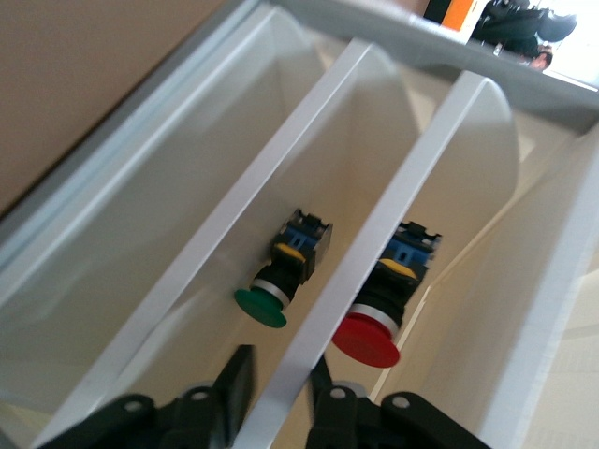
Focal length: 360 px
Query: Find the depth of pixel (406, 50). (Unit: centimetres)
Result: 20.4 cm
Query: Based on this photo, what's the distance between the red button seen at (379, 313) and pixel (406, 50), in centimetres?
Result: 14.8 cm
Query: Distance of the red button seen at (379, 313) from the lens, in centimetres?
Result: 19.3 cm
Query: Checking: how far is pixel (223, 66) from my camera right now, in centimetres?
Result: 20.7 cm
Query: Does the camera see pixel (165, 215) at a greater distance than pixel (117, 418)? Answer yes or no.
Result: yes
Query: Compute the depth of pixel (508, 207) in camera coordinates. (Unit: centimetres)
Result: 23.7 cm
